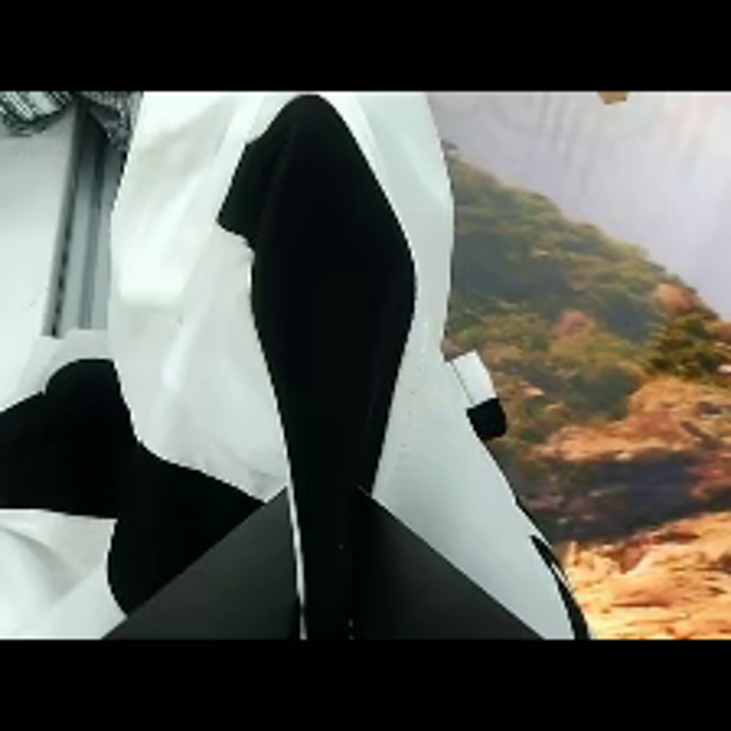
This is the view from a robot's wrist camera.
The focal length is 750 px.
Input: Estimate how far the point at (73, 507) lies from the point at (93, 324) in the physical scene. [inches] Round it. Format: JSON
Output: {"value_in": 6}
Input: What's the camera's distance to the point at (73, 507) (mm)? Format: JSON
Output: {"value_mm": 418}
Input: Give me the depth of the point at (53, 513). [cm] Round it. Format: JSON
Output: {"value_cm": 41}
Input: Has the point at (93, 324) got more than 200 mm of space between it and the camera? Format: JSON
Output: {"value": true}
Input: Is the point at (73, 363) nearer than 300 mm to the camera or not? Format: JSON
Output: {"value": false}
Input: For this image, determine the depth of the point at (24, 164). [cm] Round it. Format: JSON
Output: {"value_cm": 63}
